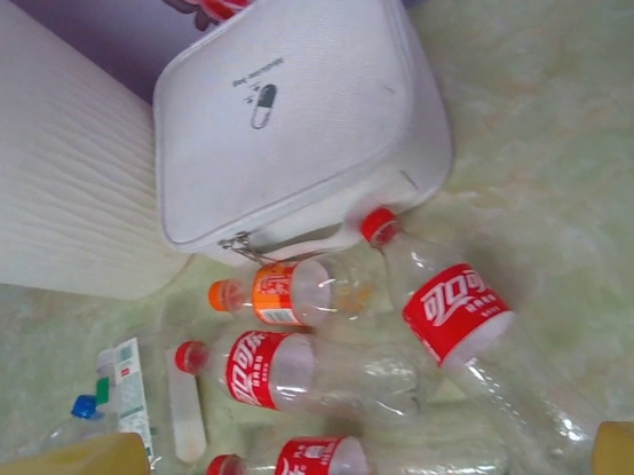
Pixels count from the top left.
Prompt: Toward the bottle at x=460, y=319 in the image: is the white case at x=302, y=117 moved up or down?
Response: Down.

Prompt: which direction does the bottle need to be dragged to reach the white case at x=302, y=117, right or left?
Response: Left.

